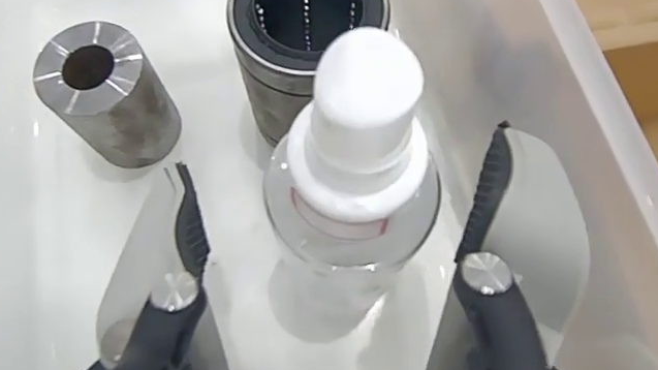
how wide would u say the bored steel cylinder at <107, 97> is
Report lengths in cm. 3.6
At which pixel can you see a white-capped bottle, and how far away, in cm? <355, 197>, 9.0 centimetres
